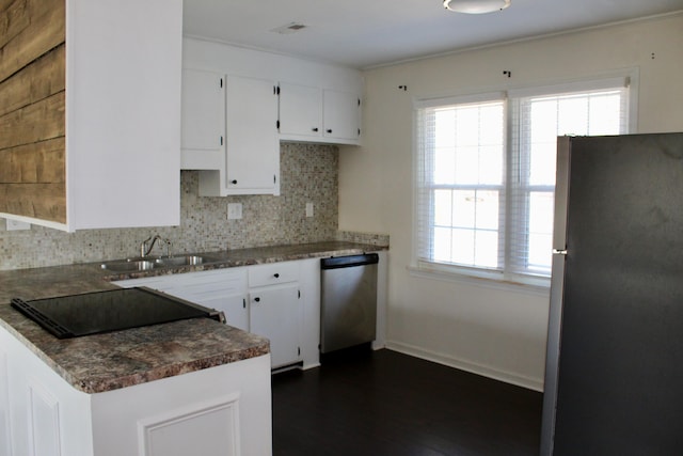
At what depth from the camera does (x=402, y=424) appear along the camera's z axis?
3352 mm

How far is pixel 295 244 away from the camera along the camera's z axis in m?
4.94

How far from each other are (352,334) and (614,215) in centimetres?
263

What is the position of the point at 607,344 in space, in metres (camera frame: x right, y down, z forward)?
(1.05, 0.46, 2.34)

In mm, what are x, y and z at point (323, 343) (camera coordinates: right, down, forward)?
(-131, 855, 4387)

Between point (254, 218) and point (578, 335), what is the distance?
2852mm

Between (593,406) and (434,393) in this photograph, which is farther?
(434,393)

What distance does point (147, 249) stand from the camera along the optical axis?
4027 mm

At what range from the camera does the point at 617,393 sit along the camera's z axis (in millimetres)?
2338

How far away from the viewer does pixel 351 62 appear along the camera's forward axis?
4.64 m

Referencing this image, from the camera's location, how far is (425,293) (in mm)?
4562

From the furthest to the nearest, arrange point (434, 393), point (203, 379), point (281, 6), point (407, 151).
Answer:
point (407, 151) → point (434, 393) → point (281, 6) → point (203, 379)

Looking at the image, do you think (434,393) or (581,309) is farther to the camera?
(434,393)

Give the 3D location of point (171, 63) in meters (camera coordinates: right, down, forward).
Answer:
(-0.54, -0.52, 1.88)

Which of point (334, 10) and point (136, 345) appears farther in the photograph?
point (334, 10)

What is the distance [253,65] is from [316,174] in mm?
1186

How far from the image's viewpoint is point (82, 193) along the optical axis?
1746 millimetres

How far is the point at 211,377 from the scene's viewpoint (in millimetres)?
1731

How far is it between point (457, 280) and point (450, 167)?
830mm

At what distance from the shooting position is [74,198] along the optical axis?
1.72 meters

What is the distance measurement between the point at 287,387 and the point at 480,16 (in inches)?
102

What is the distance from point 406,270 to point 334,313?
27.0 inches

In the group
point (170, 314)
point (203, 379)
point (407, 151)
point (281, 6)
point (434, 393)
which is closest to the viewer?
point (203, 379)
